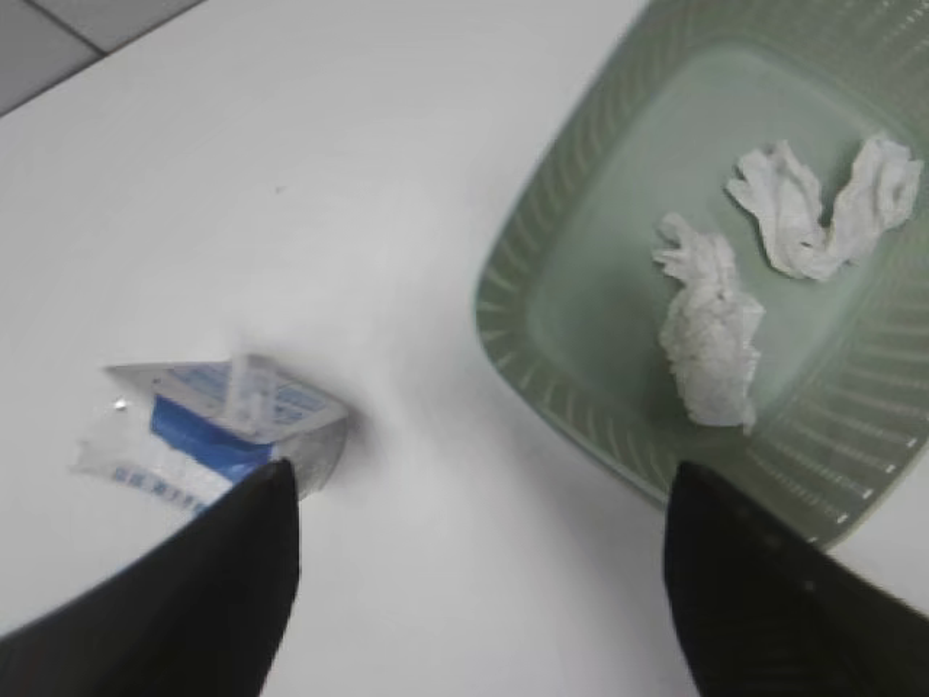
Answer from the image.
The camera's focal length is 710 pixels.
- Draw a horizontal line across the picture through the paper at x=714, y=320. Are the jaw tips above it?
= no
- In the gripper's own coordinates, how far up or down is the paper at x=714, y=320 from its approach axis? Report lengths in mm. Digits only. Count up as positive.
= -38
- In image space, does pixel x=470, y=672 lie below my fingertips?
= yes
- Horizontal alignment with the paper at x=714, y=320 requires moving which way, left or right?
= right
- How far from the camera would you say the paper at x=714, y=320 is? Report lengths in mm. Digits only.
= 315
